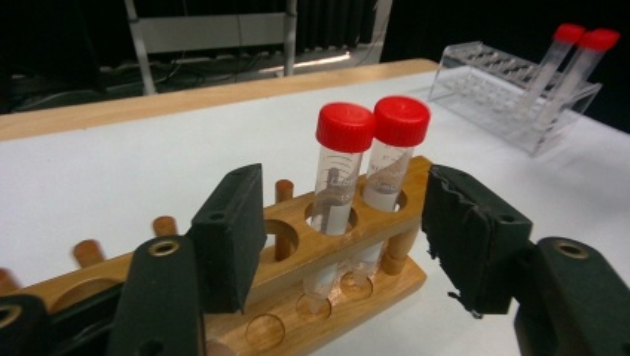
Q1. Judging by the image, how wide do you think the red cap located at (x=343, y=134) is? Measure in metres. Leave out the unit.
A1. 0.020

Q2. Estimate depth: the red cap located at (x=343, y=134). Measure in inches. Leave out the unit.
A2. 4.3

